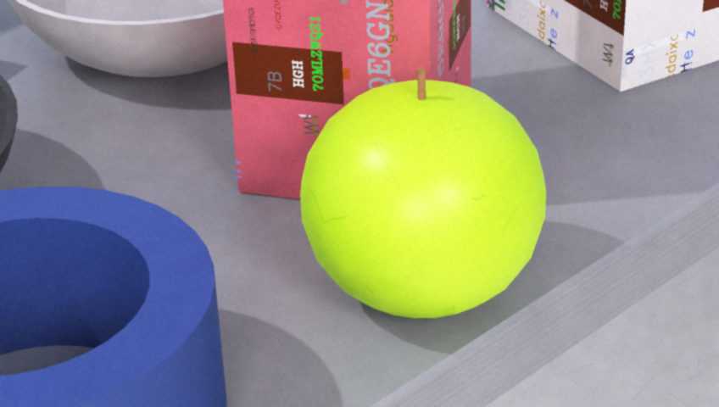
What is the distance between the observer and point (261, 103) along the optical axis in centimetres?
54.6

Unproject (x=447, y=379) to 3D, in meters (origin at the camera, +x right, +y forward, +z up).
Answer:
(0.027, 0.485, -0.055)

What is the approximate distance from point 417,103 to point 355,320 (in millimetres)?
76

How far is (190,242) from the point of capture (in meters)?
0.456

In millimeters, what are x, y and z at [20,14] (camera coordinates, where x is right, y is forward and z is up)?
(-136, 626, 76)

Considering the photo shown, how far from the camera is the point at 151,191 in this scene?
1.879 ft

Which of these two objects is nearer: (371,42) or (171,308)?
(171,308)

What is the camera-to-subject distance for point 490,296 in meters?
0.484

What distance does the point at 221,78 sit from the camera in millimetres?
647

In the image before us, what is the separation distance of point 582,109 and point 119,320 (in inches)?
8.74

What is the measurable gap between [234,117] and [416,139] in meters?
0.109

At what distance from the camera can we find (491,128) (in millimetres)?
471

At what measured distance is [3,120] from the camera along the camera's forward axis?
0.553 meters

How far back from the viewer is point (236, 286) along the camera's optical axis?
52.0 cm

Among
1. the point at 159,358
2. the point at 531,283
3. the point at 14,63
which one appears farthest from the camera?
the point at 14,63

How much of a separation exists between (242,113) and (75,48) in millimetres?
101

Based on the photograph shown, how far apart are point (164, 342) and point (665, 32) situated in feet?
0.950

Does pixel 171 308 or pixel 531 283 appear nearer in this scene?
pixel 171 308

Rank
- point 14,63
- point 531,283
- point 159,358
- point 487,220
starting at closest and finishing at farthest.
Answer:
point 159,358
point 487,220
point 531,283
point 14,63

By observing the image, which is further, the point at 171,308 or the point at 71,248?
the point at 71,248

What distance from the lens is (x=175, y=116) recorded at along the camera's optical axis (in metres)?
0.620

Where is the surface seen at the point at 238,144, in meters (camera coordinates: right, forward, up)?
(-0.043, 0.558, 0.021)

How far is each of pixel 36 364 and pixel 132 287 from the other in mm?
46
